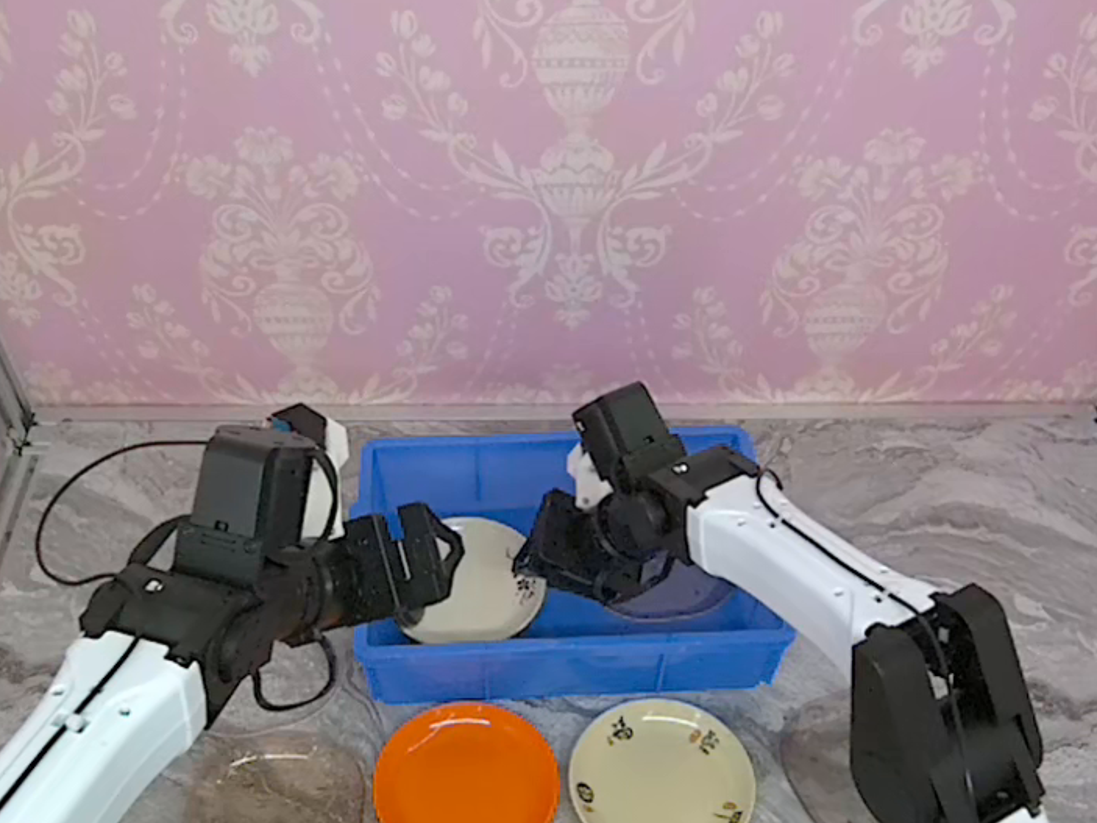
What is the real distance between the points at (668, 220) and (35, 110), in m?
0.572
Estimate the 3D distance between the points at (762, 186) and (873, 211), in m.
0.111
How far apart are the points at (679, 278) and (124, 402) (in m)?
0.614
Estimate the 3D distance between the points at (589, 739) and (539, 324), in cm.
43.7
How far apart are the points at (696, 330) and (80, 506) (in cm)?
65.0
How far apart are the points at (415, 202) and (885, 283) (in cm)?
46.7
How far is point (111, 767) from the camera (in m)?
0.526
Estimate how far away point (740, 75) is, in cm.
97.4
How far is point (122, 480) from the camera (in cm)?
118.7
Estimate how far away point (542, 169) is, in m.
1.044
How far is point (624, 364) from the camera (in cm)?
122.7
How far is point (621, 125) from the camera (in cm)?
100.9
